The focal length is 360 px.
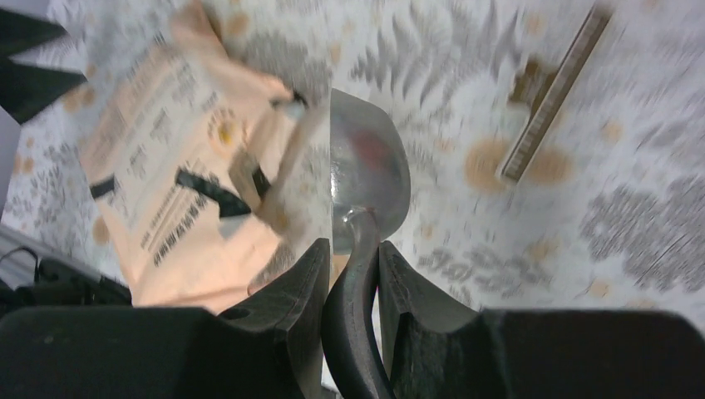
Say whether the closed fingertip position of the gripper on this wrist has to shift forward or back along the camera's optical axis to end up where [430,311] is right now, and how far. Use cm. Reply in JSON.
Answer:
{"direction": "back", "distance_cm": 7.4}

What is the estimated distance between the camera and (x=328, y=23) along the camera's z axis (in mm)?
372

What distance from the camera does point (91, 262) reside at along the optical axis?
0.492 metres

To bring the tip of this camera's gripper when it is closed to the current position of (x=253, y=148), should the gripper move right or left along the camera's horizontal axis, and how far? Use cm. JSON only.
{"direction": "left", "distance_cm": 9.1}

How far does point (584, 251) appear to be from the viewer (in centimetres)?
26.9

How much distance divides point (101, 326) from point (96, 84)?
0.632 m

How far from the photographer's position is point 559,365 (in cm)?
3.0

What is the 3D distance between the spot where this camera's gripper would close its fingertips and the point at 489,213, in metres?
0.185

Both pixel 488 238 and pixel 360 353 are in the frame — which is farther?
pixel 488 238

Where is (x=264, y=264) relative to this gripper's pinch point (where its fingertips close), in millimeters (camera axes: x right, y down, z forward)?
(-82, 37, 178)

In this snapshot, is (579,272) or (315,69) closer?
(579,272)

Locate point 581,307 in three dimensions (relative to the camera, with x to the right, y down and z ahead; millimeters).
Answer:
(169, 78, 267)

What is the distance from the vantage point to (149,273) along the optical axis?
1.180 ft

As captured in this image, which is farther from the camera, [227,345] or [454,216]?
[454,216]

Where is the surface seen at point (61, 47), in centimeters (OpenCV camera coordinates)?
(-46.3, -24.6, 56.0)

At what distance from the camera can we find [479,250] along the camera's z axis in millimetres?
298

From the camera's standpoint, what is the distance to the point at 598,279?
0.264 meters

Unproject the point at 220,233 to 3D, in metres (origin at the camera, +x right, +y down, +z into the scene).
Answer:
(-0.124, 0.027, 0.330)

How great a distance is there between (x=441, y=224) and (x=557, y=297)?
104 mm

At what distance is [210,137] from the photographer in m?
0.319

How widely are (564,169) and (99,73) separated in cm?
61.0

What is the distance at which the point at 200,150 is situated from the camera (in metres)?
0.322

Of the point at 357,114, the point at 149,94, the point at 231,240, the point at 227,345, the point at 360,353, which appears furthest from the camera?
the point at 149,94

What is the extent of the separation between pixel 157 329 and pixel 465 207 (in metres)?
0.295

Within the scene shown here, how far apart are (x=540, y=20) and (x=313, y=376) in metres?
0.323

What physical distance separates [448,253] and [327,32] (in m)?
0.254

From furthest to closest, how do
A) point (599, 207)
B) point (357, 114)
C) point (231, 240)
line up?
point (231, 240), point (599, 207), point (357, 114)
